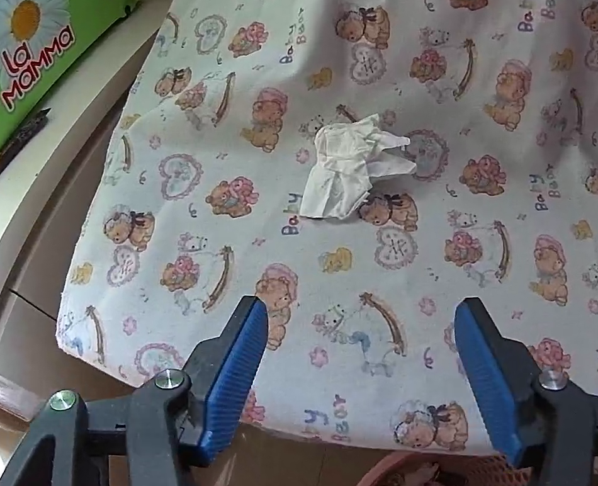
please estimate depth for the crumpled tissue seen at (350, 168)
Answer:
227 millimetres.
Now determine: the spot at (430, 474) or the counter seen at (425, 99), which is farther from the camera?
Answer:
The spot at (430, 474).
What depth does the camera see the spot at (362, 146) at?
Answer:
228 millimetres.
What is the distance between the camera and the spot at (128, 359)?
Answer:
198 millimetres.
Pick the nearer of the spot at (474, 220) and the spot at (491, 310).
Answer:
The spot at (491, 310).
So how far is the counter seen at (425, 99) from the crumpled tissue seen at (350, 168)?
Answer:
75 millimetres.
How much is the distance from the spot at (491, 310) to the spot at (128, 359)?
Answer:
205 millimetres.
